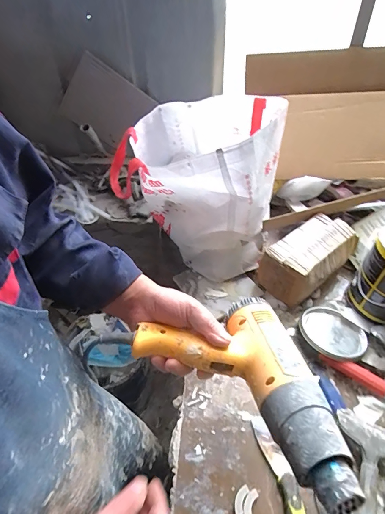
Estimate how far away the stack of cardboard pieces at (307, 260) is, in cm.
76.2
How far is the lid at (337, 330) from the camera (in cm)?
68.2
